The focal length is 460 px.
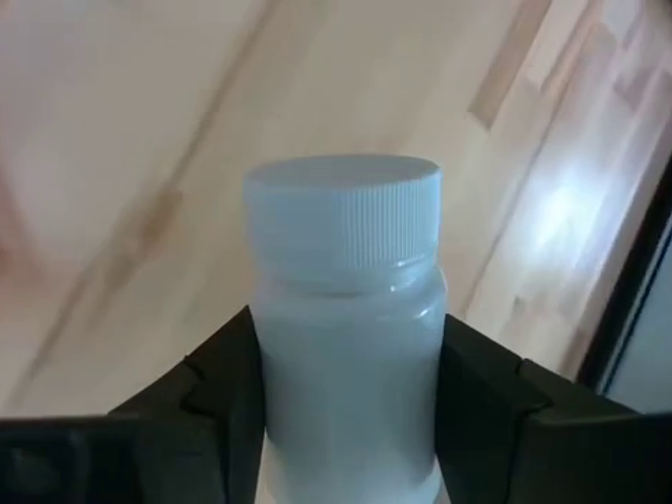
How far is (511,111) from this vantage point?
12.93 inches

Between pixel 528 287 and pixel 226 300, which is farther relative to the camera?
pixel 528 287

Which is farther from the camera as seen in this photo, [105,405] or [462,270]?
[462,270]

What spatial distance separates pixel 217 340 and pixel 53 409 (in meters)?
0.184

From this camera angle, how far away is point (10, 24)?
0.626 feet

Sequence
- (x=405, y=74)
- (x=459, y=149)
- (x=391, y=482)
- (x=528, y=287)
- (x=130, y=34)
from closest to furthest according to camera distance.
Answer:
(x=391, y=482) → (x=130, y=34) → (x=405, y=74) → (x=459, y=149) → (x=528, y=287)

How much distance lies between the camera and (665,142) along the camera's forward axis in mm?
412

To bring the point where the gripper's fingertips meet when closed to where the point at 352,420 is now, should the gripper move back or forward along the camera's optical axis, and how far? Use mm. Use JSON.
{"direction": "back", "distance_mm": 31}

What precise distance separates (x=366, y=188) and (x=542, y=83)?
0.326 metres

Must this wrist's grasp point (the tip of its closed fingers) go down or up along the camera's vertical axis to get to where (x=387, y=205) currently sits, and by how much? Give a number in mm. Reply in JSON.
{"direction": "up", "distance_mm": 25}

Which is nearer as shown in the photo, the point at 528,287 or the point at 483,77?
the point at 483,77

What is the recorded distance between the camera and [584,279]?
0.378 meters

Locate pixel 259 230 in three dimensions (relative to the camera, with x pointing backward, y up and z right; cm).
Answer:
(-7.6, 0.4, -1.3)

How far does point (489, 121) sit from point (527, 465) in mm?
296

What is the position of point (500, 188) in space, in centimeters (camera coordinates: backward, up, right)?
(-32.9, 4.5, 11.5)

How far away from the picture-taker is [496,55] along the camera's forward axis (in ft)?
1.041

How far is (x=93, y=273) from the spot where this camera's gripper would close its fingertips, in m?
0.161

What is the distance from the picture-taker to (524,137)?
336 mm

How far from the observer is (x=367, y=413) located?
78 mm

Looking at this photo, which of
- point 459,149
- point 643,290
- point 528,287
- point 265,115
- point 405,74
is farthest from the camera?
point 643,290

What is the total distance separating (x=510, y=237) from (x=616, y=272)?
127 mm

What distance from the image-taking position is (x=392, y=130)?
285mm

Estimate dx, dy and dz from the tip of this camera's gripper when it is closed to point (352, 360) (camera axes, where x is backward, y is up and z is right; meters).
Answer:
(0.034, 0.000, -0.001)

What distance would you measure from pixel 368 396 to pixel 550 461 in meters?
0.030

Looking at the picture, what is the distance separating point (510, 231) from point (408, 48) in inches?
5.81

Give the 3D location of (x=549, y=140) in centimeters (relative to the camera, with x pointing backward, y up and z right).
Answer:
(-34.7, 8.3, 15.8)

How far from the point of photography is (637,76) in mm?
388
